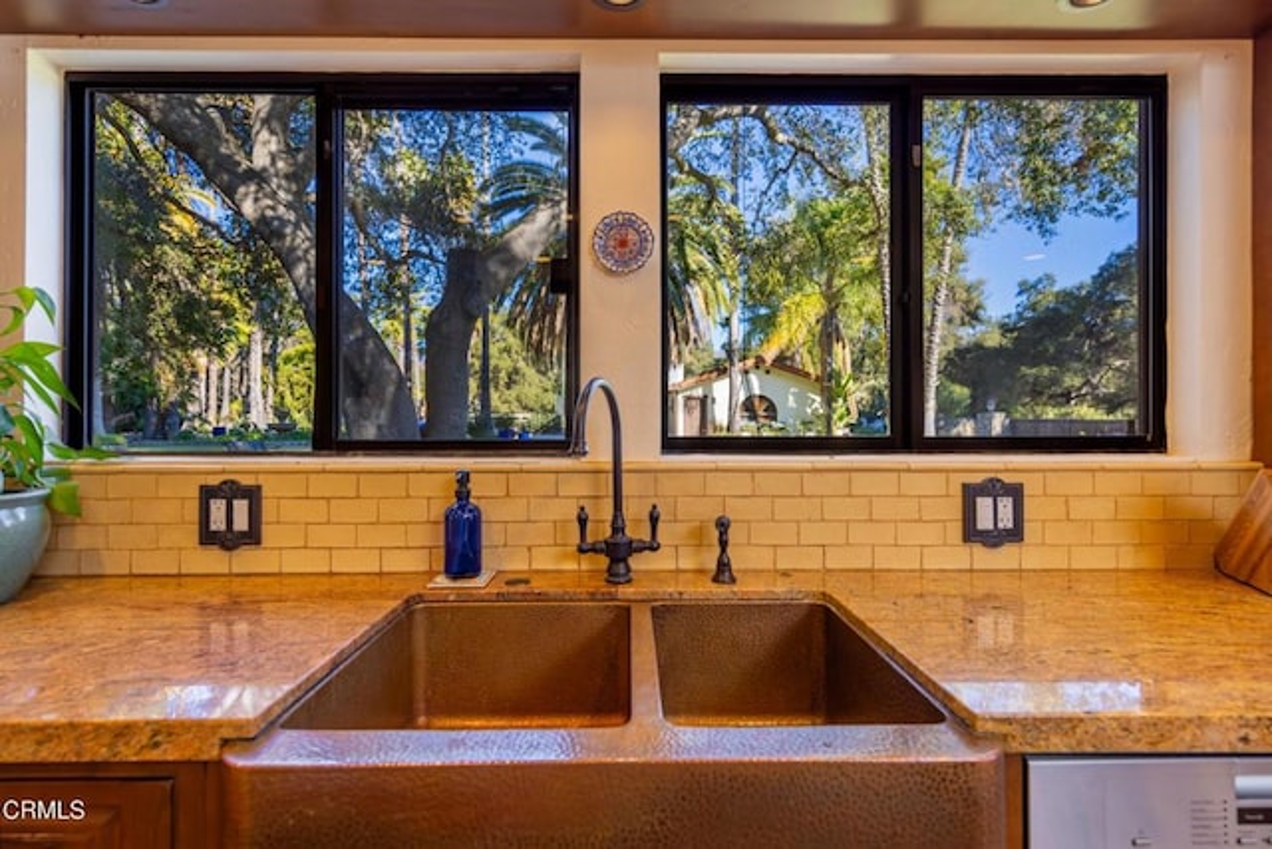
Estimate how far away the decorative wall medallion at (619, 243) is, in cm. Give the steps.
Edges: (623, 210), (623, 275)
True size ≈ 14.9 cm
Size in pixels = 275 - 210 = 65 px
Focal length ≈ 670 px
Depth = focal length * true size / size in pixels = 670 * 14.9 / 65 = 153.6 cm
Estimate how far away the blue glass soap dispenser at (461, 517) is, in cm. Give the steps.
Edges: (463, 469), (463, 579)
True size ≈ 23.3 cm
Size in pixels = 579 - 469 = 110 px
Depth = focal length * true size / size in pixels = 670 * 23.3 / 110 = 141.9 cm
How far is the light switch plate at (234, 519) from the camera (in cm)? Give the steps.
Edges: (230, 479), (230, 550)
True size ≈ 15.9 cm
Size in pixels = 550 - 479 = 71 px
Depth = focal length * true size / size in pixels = 670 * 15.9 / 71 = 150.0 cm
